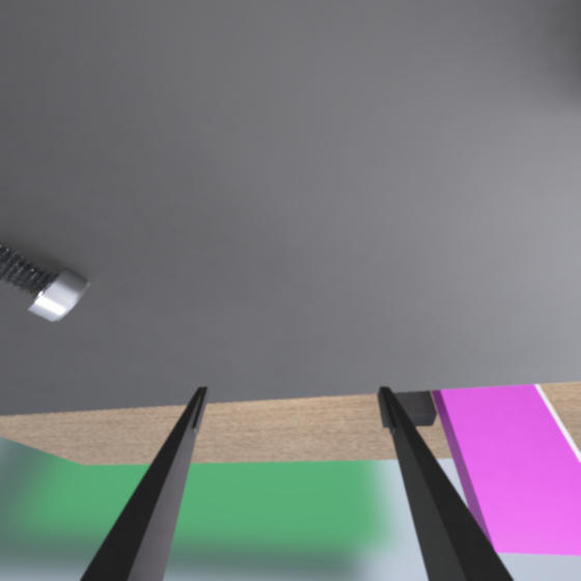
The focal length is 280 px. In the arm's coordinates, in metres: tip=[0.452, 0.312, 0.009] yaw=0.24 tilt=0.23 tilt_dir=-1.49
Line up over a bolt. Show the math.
Bolt: pixel (43, 285)
Going straight down, the gripper lands at: (296, 297)
Gap right in the picture ~ -0.144 m
Gap up in the picture ~ 0.026 m
Picture right, in the arm's axes = (cos(yaw), sin(yaw)) = (cos(0.24), sin(0.24)) = (0.971, 0.238)
Picture up, in the arm's axes = (-sin(yaw), cos(yaw)) = (-0.238, 0.971)
Move = gap right * picture right + gap up * picture up = -0.144 * (0.971, 0.238) + 0.026 * (-0.238, 0.971) = (-0.146, -0.009) m
Goal = tip + move = (0.452, 0.312) + (-0.146, -0.009) = (0.306, 0.303) m
Distance to move = sqrt((-0.146)**2 + (-0.009)**2) = 0.146 m
Already lined up (within 0.02 m)? 0.146 >= 0.02, so no
